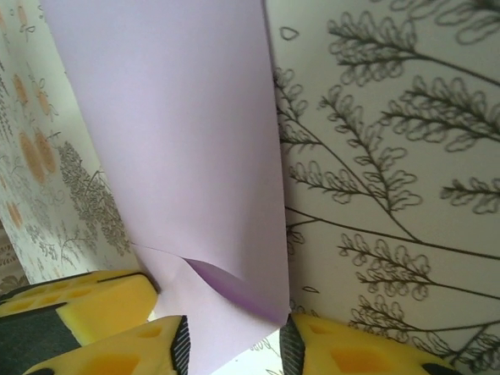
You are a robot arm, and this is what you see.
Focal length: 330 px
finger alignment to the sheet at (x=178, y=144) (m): 0.017 to the left, 0.045 up
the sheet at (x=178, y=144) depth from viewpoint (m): 0.102
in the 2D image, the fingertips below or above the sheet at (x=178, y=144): below
